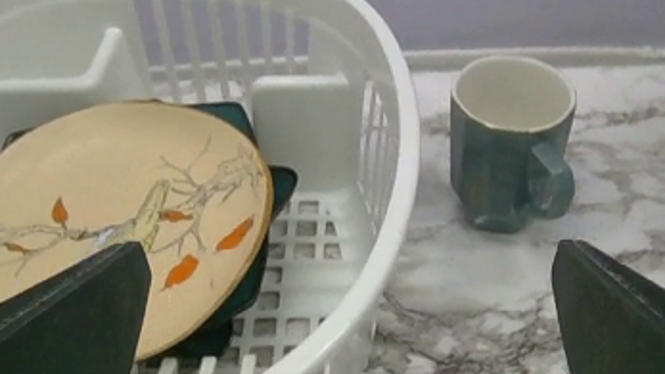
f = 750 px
Query: I need the approach-axis distance from the fingertips to the plate located at (165, 177). Report lengths in centimetres. Reply in plain English.
Result: The plate located at (165, 177) is 23.7 cm ahead.
Query: my fingertips and the mug located at (514, 108): how far apart in centimetres? Reply in plain English.
Result: I'd put it at 39.7 cm.
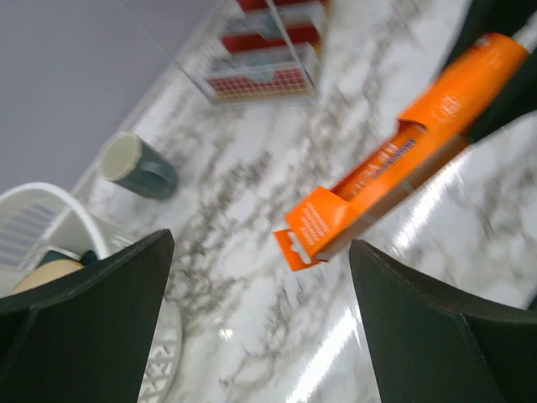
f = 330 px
Query: I need the approach-axis distance from the fingertips to the mug located at (129, 163). Report lengths in centimetres. Reply in plain English.
Result: The mug located at (129, 163) is 29.1 cm ahead.
Query: my fingertips and the orange toothpaste box located at (331, 217): how far apart in centimetres? Reply in plain English.
Result: I'd put it at 7.2 cm.
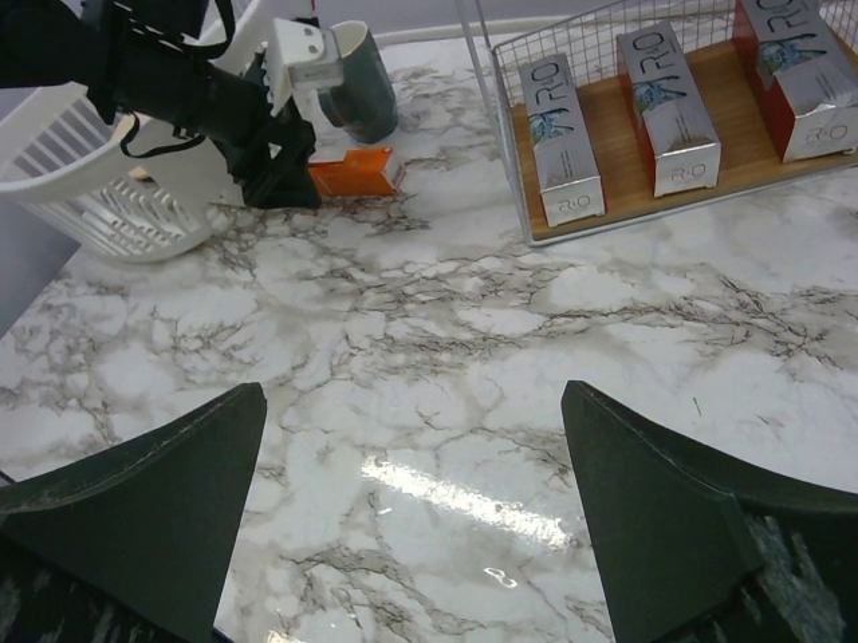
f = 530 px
Query: I need the approach-axis distance from the fingertips to the silver-grey cardboard box located at (665, 99). Report lengths in centimetres. Reply in plain English.
Result: The silver-grey cardboard box located at (665, 99) is 32.9 cm ahead.
Query: my fingertips and the wooden board located at (752, 166): how far apart in centimetres? Reply in plain English.
Result: I'd put it at 39.5 cm.
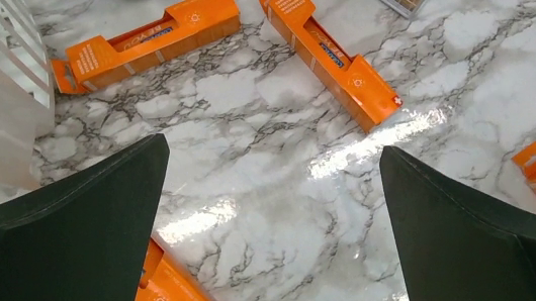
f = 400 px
Query: I need the approach-axis distance from the fingertips to the orange box located at (349, 78). Report lengths in centimetres. Reply in plain English.
Result: The orange box located at (349, 78) is 16.9 cm ahead.
